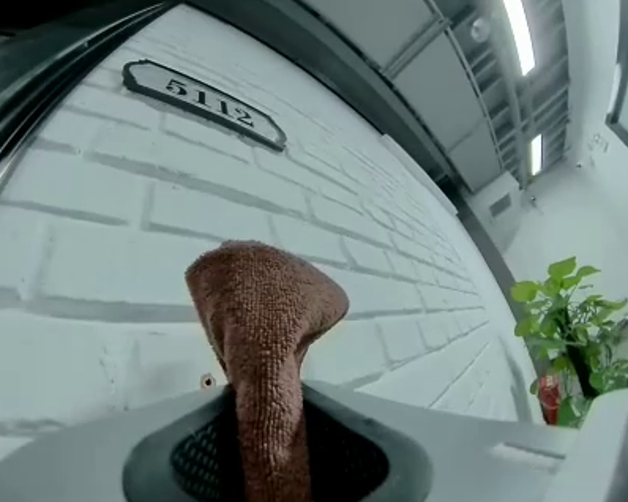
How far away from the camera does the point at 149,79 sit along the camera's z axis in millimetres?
228

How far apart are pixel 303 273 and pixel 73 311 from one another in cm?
12.4

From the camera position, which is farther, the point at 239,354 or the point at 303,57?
the point at 303,57

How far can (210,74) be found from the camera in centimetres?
39.1

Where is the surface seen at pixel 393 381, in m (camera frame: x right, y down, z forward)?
(0.094, 0.144, 0.246)

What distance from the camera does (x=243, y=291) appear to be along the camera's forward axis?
86mm

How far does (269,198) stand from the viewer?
271 mm

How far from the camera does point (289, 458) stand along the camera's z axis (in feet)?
0.201

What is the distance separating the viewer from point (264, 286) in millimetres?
89

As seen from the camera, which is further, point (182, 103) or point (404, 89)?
point (404, 89)

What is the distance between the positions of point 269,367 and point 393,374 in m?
0.232

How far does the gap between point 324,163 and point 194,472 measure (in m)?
0.499

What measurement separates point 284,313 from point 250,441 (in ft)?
0.152

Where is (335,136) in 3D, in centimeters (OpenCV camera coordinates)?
(7.2, -35.3, 71.0)

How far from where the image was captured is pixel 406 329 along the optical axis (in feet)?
1.086

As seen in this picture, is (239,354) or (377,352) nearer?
(239,354)

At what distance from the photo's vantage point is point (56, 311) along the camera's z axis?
7.8cm

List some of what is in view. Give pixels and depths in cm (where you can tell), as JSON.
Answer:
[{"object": "brown cloth", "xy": [261, 300], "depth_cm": 8.5}, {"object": "potted plant", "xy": [573, 332]}, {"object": "number plate", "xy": [205, 104], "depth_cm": 28.3}]
